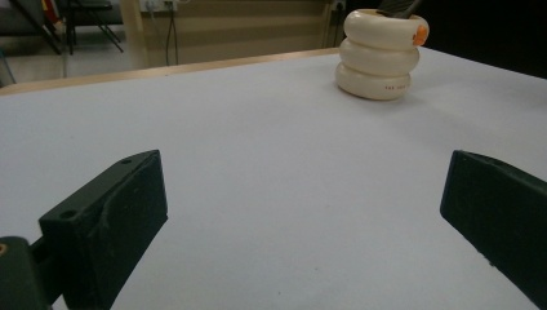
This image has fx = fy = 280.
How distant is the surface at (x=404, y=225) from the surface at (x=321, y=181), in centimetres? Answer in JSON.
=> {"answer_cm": 6.8}
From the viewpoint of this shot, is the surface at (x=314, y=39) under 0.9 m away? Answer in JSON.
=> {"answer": false}
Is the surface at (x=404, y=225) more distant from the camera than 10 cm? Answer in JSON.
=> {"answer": true}
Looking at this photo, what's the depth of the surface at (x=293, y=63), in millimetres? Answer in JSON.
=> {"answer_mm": 487}
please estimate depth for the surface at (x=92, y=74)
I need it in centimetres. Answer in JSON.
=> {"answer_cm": 222.7}
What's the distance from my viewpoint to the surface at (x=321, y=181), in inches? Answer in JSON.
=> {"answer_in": 9.0}
